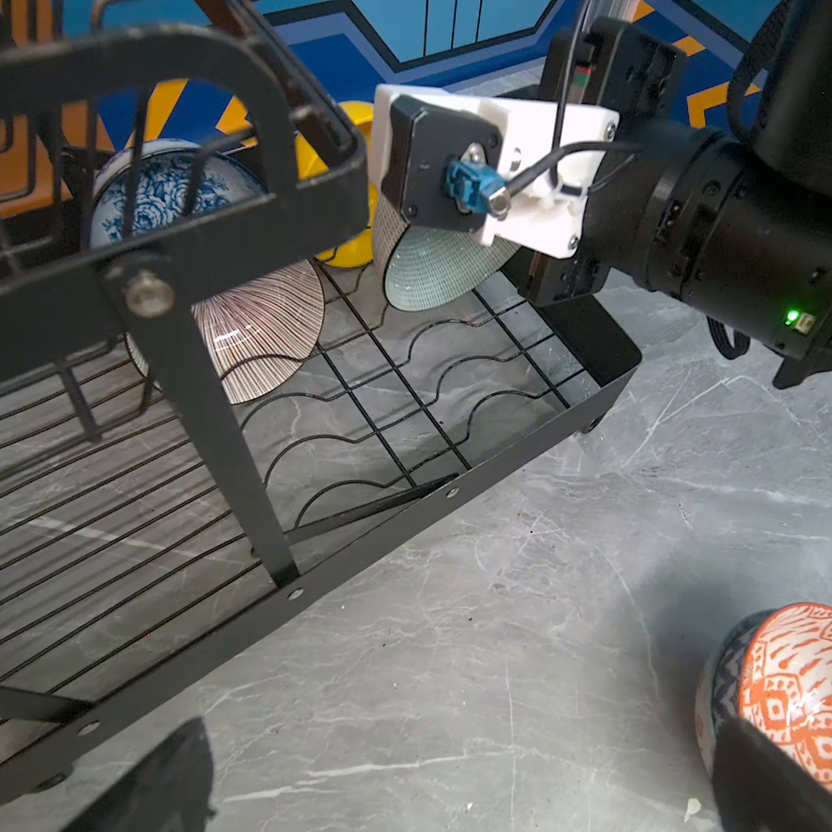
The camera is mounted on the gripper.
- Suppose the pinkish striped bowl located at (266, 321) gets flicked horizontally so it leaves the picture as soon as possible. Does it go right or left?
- Left
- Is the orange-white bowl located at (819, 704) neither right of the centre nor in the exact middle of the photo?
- No
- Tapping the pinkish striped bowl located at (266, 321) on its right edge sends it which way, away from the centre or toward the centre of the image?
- Away from the centre
